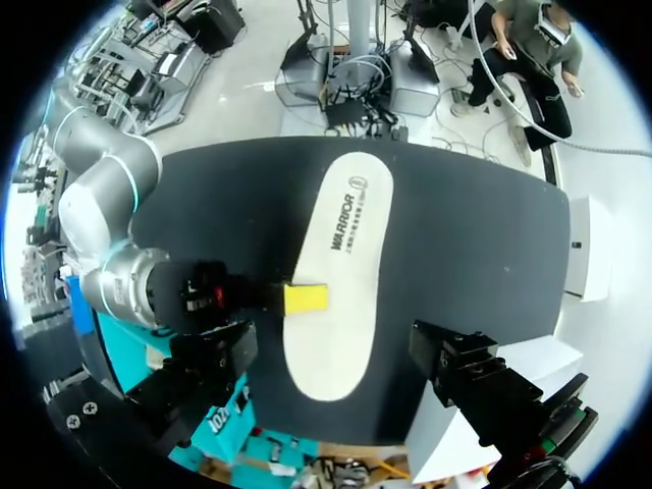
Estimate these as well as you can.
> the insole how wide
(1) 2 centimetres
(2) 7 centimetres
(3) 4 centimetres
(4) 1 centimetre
2
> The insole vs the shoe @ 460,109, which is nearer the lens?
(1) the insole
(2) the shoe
1
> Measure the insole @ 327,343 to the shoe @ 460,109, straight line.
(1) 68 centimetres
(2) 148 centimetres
2
